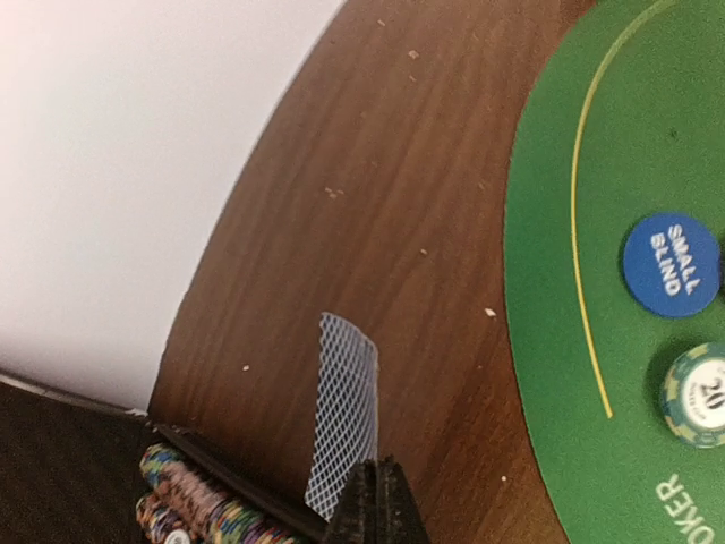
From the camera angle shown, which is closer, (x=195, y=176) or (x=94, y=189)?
(x=94, y=189)

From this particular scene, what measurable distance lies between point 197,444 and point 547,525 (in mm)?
236

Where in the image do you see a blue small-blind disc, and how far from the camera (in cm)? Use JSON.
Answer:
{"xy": [671, 264], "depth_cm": 13.0}

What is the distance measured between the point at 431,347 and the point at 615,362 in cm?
9.1

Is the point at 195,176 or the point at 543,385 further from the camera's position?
the point at 195,176

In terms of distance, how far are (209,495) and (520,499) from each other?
0.179 metres

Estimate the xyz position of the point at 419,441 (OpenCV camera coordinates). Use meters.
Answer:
(0.023, 0.079, 0.178)

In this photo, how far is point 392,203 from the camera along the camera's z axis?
23.6 centimetres

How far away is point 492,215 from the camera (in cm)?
19.5

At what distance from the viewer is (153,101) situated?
284 millimetres

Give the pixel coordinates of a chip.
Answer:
[702, 391]

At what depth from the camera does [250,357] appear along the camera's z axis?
0.876 ft

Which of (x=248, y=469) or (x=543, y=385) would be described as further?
(x=248, y=469)

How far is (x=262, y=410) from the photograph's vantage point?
245 mm

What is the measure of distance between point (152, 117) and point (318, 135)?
161mm

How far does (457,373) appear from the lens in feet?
0.588

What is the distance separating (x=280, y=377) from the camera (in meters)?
0.244

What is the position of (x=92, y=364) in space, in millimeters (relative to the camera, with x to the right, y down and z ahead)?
(-272, 78, 295)

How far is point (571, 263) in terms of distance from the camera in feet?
0.529

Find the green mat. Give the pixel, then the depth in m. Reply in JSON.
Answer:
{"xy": [612, 170], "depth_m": 0.160}
